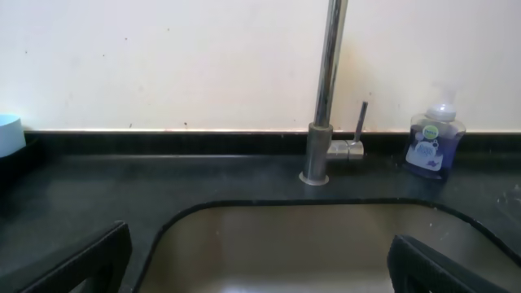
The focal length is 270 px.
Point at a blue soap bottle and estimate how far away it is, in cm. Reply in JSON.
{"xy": [438, 130], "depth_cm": 44.0}
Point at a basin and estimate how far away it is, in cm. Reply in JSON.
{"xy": [295, 248], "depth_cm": 41.4}
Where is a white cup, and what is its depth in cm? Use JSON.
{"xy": [15, 138], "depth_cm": 42.1}
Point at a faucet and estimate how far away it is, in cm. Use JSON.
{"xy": [324, 150], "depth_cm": 40.6}
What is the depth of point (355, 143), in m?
0.44
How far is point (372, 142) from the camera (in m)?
0.52
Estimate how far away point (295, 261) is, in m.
0.42
